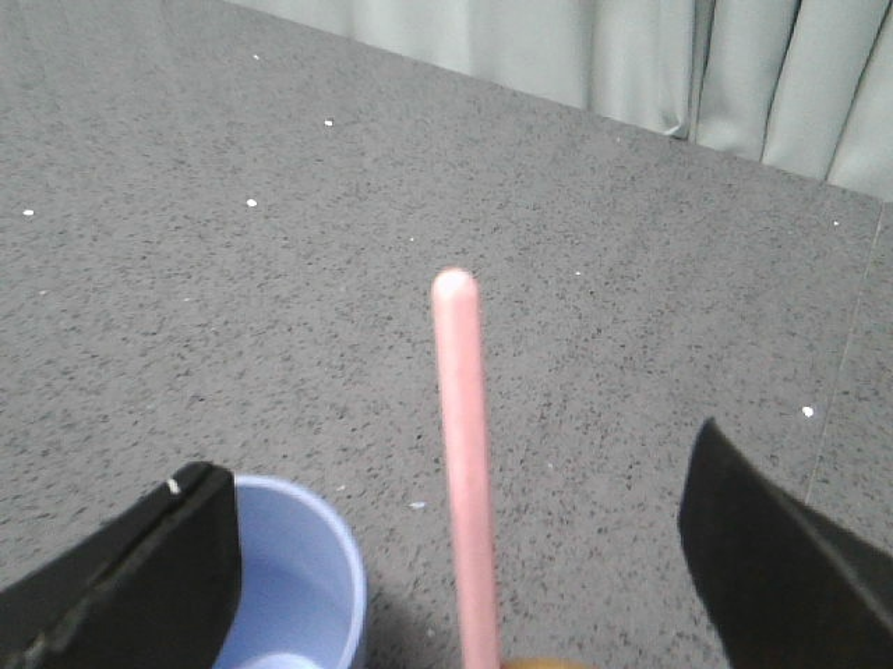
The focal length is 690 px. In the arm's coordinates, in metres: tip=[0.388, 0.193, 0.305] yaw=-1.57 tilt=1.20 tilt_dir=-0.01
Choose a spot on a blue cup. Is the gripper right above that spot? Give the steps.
Blue cup: at (302, 605)
Where the gripper would land: (456, 610)
Gap right in the picture ≈ -0.052 m
Gap up in the picture ≈ 0.049 m
Picture right, in the arm's axes = (cos(yaw), sin(yaw)) = (cos(-1.57), sin(-1.57)) = (0.001, -1.000)
Picture up, in the arm's axes = (-sin(yaw), cos(yaw)) = (1.000, 0.001)
Move = gap right * picture right + gap up * picture up = -0.052 * (0.001, -1.000) + 0.049 * (1.000, 0.001) = (0.049, 0.052) m
New position = tip + move = (0.388, 0.193) + (0.049, 0.052) = (0.437, 0.245) m
Length of the move = sqrt(0.049^2 + 0.052^2) = 0.071 m
Lined up (within 0.02 m)? 0.071 >= 0.02, so no
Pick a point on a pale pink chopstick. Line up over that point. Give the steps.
Pale pink chopstick: at (454, 291)
Where the gripper would land: (456, 610)
Gap right in the picture ≈ 0.000 m
Gap up in the picture ≈ 0.028 m
Picture right, in the arm's axes = (cos(yaw), sin(yaw)) = (cos(-1.57), sin(-1.57)) = (0.001, -1.000)
Picture up, in the arm's axes = (-sin(yaw), cos(yaw)) = (1.000, 0.001)
Move = gap right * picture right + gap up * picture up = 0.000 * (0.001, -1.000) + 0.028 * (1.000, 0.001) = (0.028, 0.000) m
New position = tip + move = (0.388, 0.193) + (0.028, 0.000) = (0.416, 0.193) m
Length of the move = sqrt(0.028^2 + 0.000^2) = 0.028 m
Lined up to begin with (within 0.02 m)? 0.028 >= 0.02, so no
